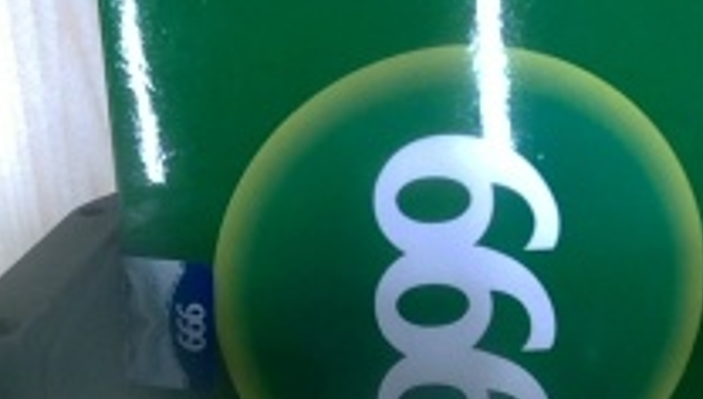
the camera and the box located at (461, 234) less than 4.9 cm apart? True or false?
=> False.
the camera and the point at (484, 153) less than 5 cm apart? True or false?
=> False.
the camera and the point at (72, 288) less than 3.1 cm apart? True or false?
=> False.
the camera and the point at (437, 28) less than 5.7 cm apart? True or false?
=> False.
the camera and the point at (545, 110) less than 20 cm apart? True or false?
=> True.
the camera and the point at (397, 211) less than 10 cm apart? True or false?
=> True.
